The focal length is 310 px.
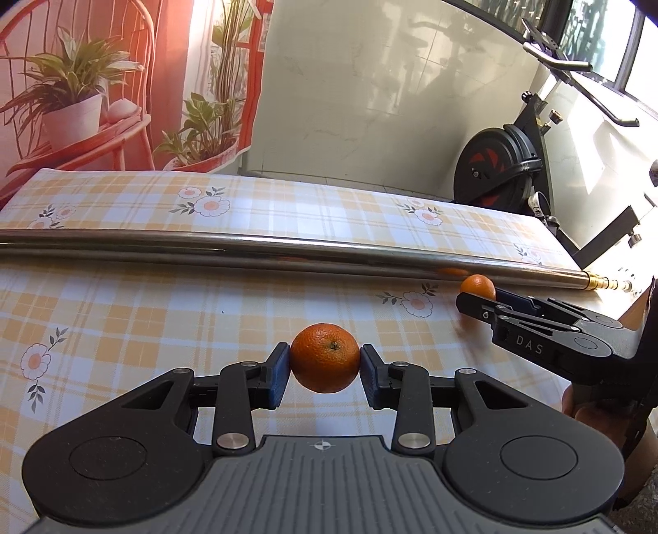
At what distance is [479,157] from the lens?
3.729ft

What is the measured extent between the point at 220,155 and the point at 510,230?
863 millimetres

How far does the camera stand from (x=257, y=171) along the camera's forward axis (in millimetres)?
1277

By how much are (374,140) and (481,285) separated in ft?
3.966

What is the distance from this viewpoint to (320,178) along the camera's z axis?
1377 mm

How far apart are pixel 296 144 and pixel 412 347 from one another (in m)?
1.202

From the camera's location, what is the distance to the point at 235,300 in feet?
0.752

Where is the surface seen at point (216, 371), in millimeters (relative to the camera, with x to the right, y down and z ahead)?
(-69, 61, 186)

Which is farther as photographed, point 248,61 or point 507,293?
point 248,61

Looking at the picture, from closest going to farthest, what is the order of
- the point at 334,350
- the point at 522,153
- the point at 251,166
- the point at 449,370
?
the point at 334,350
the point at 449,370
the point at 522,153
the point at 251,166

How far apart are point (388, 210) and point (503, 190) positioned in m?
0.904

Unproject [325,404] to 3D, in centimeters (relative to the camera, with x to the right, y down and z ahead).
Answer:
(0.2, 8.2, 18.7)

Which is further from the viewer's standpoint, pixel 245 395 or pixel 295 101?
pixel 295 101

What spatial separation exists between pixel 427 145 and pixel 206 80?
3.446 ft

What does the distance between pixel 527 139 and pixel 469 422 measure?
1217 mm

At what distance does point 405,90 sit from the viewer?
1123 millimetres

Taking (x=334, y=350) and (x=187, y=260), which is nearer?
(x=334, y=350)

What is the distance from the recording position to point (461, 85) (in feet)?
3.635

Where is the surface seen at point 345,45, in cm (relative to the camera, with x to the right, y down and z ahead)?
(8.8, -91.5, 95.7)

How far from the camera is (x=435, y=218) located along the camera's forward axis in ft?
1.279

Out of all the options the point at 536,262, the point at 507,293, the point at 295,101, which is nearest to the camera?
the point at 507,293

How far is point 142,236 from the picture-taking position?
0.714 feet

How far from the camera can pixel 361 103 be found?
1.151m
